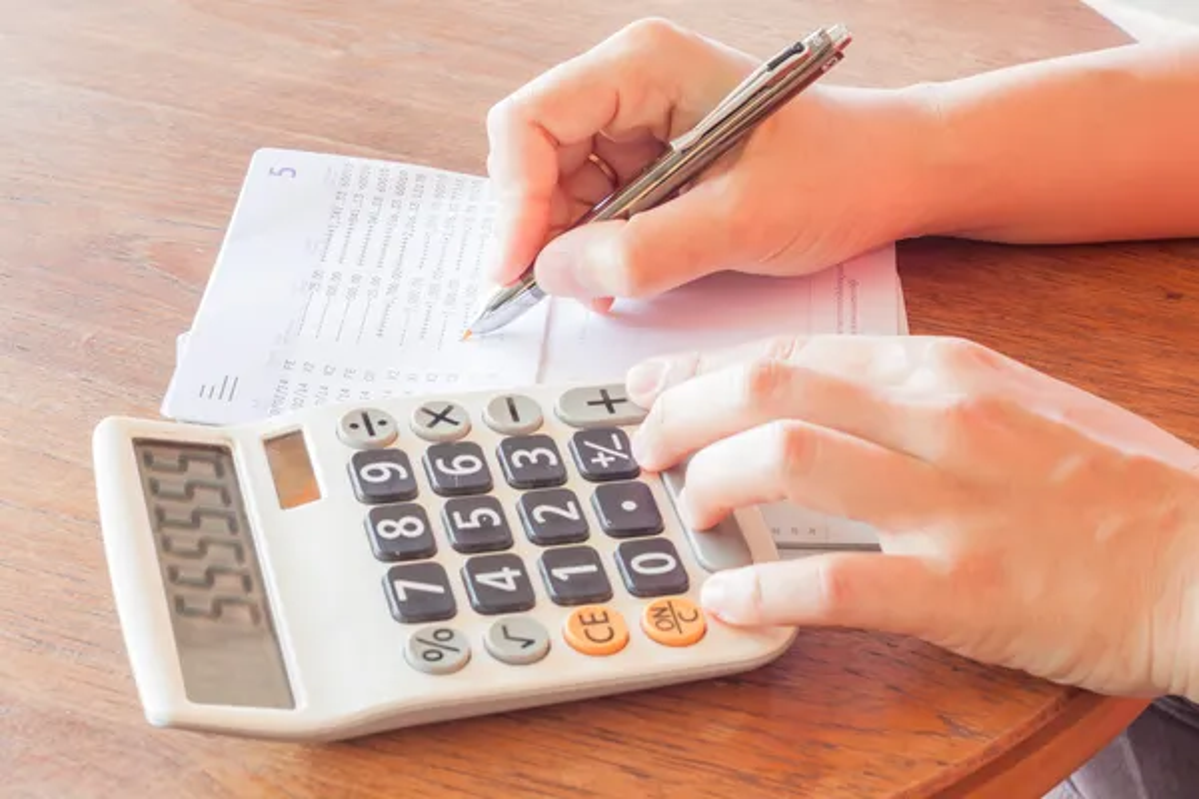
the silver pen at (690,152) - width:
1.0 cm
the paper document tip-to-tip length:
17.7 cm
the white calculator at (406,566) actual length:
14.2 cm
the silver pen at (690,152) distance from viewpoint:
59.4 cm
